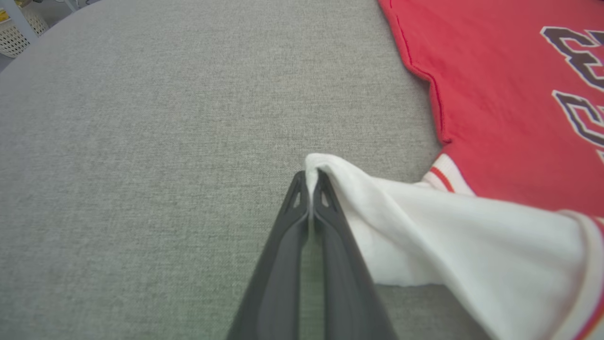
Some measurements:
Input: Depth-wise, pixel x=201, y=102 or pixel x=270, y=184: which comes first?
Output: pixel x=270, y=184
Input: how far away is pixel x=46, y=189 from the camera in this shot
In cm, please.
Output: 12.3
Input: how far is pixel x=46, y=189 from pixel x=201, y=102 in real life
In cm, please.
Output: 9.9
